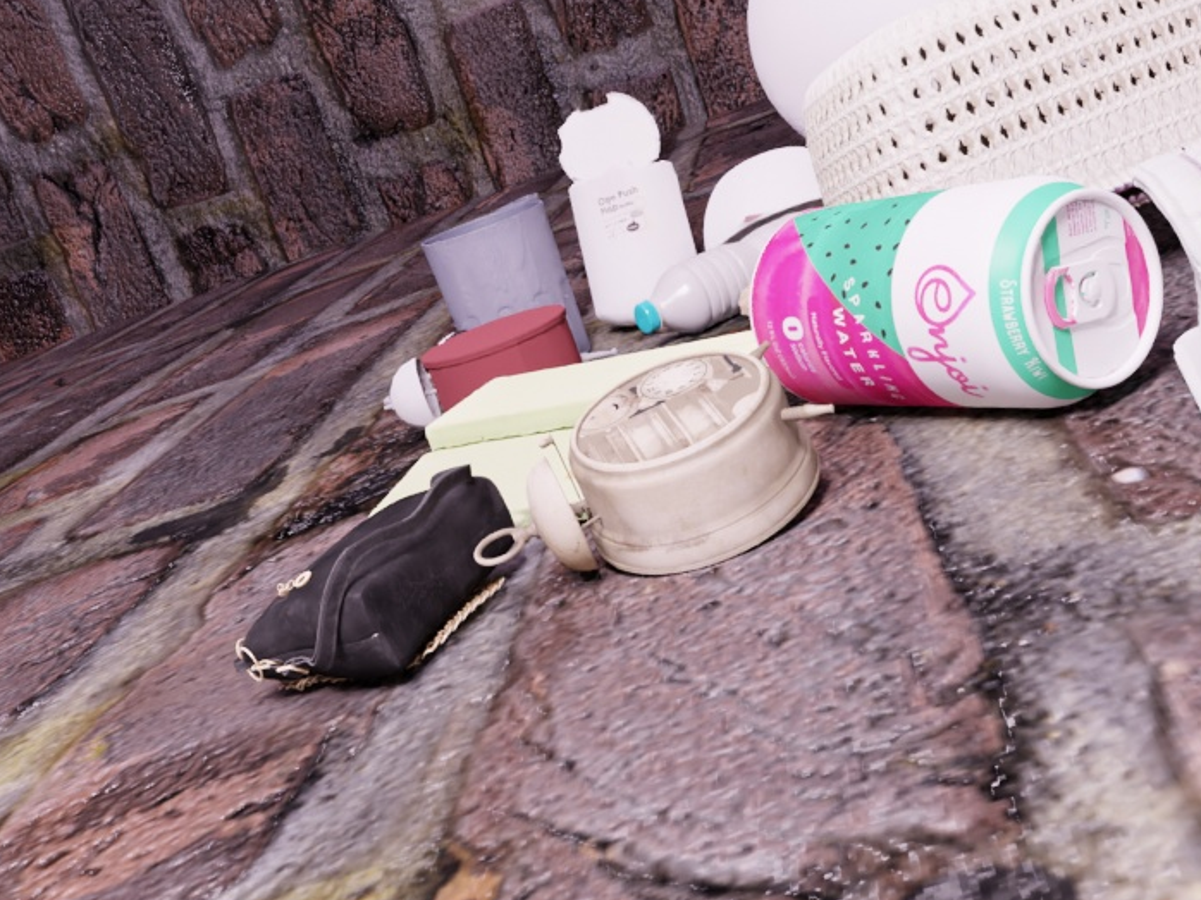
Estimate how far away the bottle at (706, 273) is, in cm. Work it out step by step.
Edge pixels: (638, 328), (791, 214)
Physical span ≈ 12.0 cm
Span in the image = √((791 - 638)² + (328 - 214)²) = 191 px
Focal length ≈ 1580 px
Depth = focal length × physical span / span in the image = 1580 × 12.0 / 191 = 99.3 cm
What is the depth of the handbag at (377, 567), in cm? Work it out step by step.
Edge pixels: (254, 679), (496, 487)
Physical span ≈ 11.9 cm
Span in the image = √((496 - 254)² + (679 - 487)²) = 309 px
Depth = focal length × physical span / span in the image = 1580 × 11.9 / 309 = 60.8 cm
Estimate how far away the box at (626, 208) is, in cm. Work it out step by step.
Edge pixels: (585, 109), (634, 324)
Physical span ≈ 15.0 cm
Span in the image = √((634 - 585)² + (324 - 109)²) = 221 px
Depth = focal length × physical span / span in the image = 1580 × 15.0 / 221 = 107.2 cm
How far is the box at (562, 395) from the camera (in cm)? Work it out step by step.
Edge pixels: (375, 507), (755, 335)
Physical span ≈ 19.4 cm
Span in the image = √((755 - 375)² + (507 - 335)²) = 417 px
Depth = focal length × physical span / span in the image = 1580 × 19.4 / 417 = 73.5 cm
